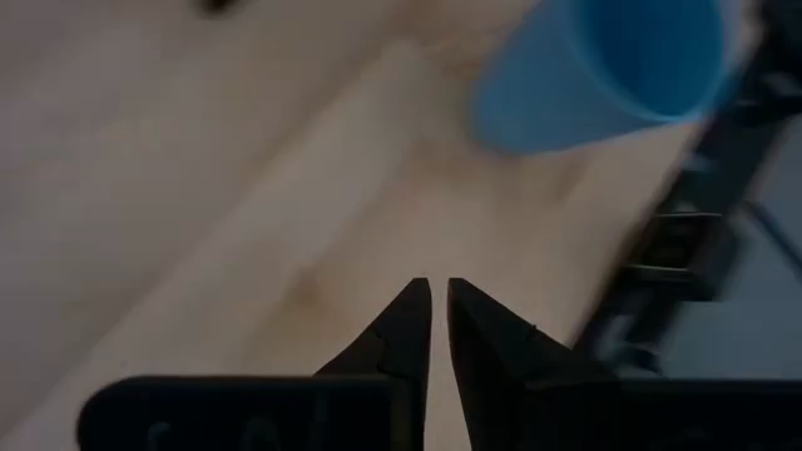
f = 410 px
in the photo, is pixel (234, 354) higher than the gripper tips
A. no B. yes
A
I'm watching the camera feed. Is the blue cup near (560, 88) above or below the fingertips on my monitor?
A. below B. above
B
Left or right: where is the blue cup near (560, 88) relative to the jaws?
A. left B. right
B
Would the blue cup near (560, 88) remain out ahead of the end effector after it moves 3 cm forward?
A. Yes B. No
A
